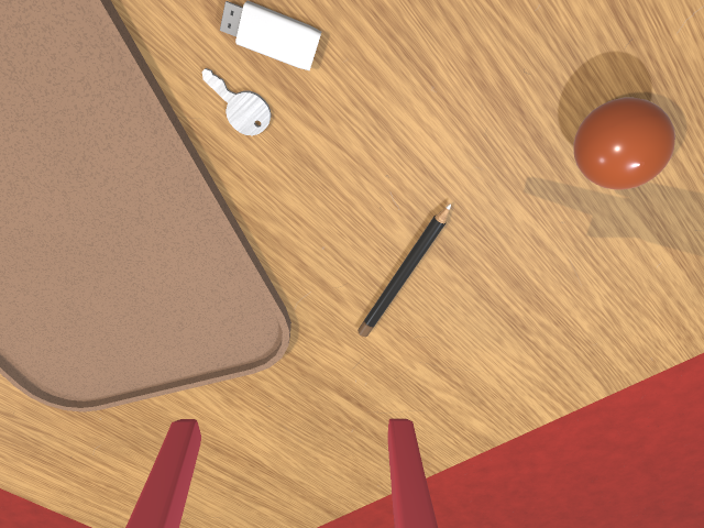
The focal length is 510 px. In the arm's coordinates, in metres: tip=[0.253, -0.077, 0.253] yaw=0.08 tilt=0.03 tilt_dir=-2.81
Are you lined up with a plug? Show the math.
Plug: pixel (271, 33)
Going straight down, the gripper lands at: (335, 117)
Offset right in the image ~ -0.031 m
Offset up in the image ~ 0.046 m
Image right, in the arm's axes = (cos(yaw), sin(yaw)) = (cos(0.08), sin(0.08)) = (0.997, 0.080)
Image up, in the arm's axes = (-sin(yaw), cos(yaw)) = (-0.080, 0.997)
Move = offset right * image right + offset up * image up = -0.031 * (0.997, 0.080) + 0.046 * (-0.080, 0.997) = (-0.035, 0.043) m
Goal = tip + move = (0.253, -0.077) + (-0.035, 0.043) = (0.218, -0.034) m
Length of the move = sqrt((-0.035)**2 + 0.043**2) = 0.055 m
Lined up (within 0.02 m)? 0.055 >= 0.02, so no
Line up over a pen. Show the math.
Pen: pixel (404, 271)
Going straight down, the gripper lands at: (335, 117)
Offset right in the image ~ 0.046 m
Offset up in the image ~ -0.102 m
Image right, in the arm's axes = (cos(yaw), sin(yaw)) = (cos(0.08), sin(0.08)) = (0.997, 0.080)
Image up, in the arm's axes = (-sin(yaw), cos(yaw)) = (-0.080, 0.997)
Move = offset right * image right + offset up * image up = 0.046 * (0.997, 0.080) + (-0.102) * (-0.080, 0.997) = (0.054, -0.098) m
Goal = tip + move = (0.253, -0.077) + (0.054, -0.098) = (0.307, -0.175) m
Length of the move = sqrt(0.054**2 + (-0.098)**2) = 0.112 m
Lined up before moving (within 0.02 m)? 0.112 >= 0.02, so no
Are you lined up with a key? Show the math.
Key: pixel (241, 106)
Going straight down, the gripper lands at: (335, 117)
Offset right in the image ~ -0.052 m
Offset up in the image ~ 0.007 m
Image right, in the arm's axes = (cos(yaw), sin(yaw)) = (cos(0.08), sin(0.08)) = (0.997, 0.080)
Image up, in the arm's axes = (-sin(yaw), cos(yaw)) = (-0.080, 0.997)
Move = offset right * image right + offset up * image up = -0.052 * (0.997, 0.080) + 0.007 * (-0.080, 0.997) = (-0.052, 0.003) m
Goal = tip + move = (0.253, -0.077) + (-0.052, 0.003) = (0.201, -0.074) m
Length of the move = sqrt((-0.052)**2 + 0.003**2) = 0.052 m
Lined up (within 0.02 m)? 0.052 >= 0.02, so no
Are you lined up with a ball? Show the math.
Ball: pixel (624, 143)
Going straight down, the gripper lands at: (335, 117)
Offset right in the image ~ 0.144 m
Offset up in the image ~ 0.007 m, after correcting for the viewing angle (in raw pixels, the point is below the landing spot)
Image right, in the arm's axes = (cos(yaw), sin(yaw)) = (cos(0.08), sin(0.08)) = (0.997, 0.080)
Image up, in the arm's axes = (-sin(yaw), cos(yaw)) = (-0.080, 0.997)
Move = offset right * image right + offset up * image up = 0.144 * (0.997, 0.080) + 0.007 * (-0.080, 0.997) = (0.143, 0.018) m
Goal = tip + move = (0.253, -0.077) + (0.143, 0.018) = (0.396, -0.059) m
Length of the move = sqrt(0.143**2 + 0.018**2) = 0.144 m
Lined up (within 0.02 m)? 0.144 >= 0.02, so no
